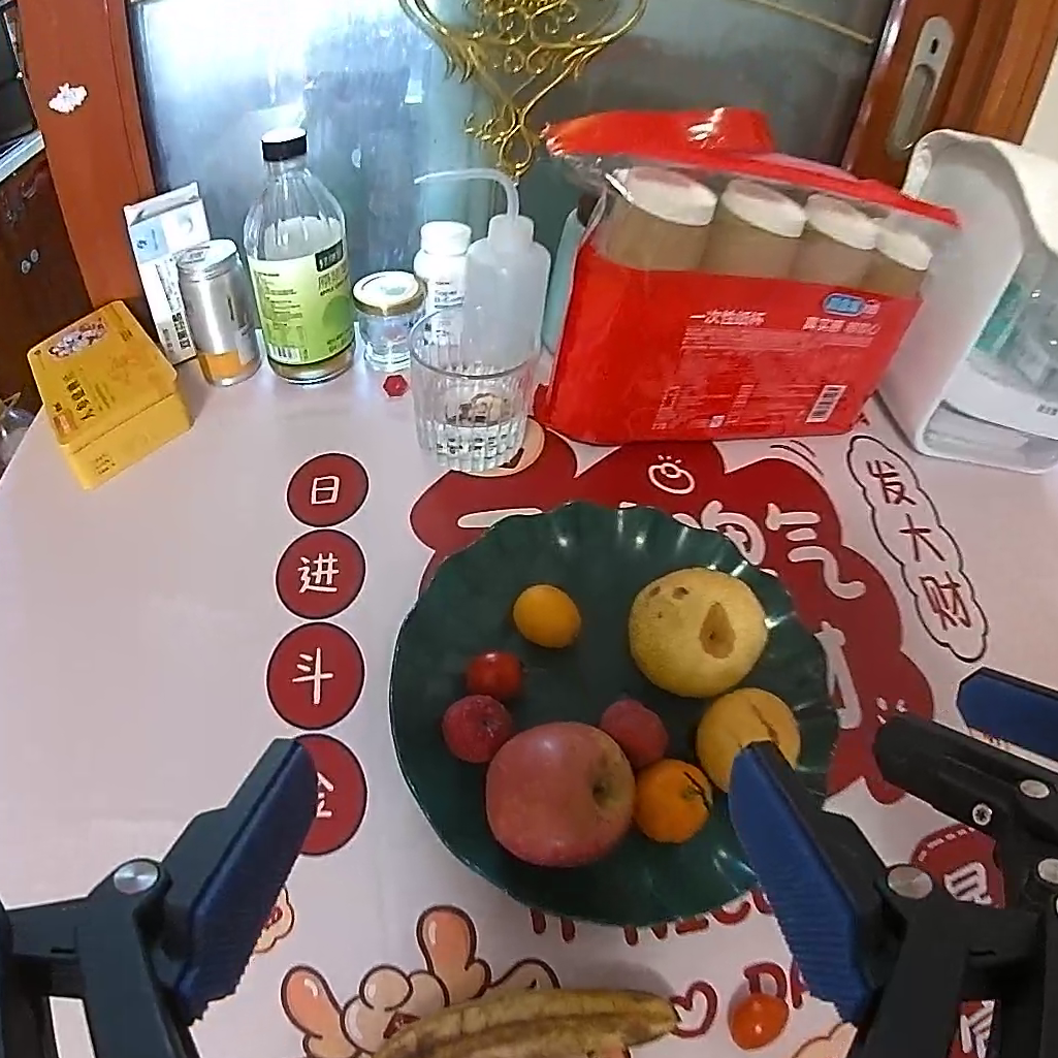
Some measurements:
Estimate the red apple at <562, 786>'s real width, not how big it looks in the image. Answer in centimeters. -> 6.5
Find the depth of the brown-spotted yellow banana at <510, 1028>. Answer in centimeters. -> 21.6
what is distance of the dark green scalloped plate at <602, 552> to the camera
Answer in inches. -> 14.7
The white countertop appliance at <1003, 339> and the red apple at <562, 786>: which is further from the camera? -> white countertop appliance
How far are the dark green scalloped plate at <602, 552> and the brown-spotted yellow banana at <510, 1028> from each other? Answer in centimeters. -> 26.2
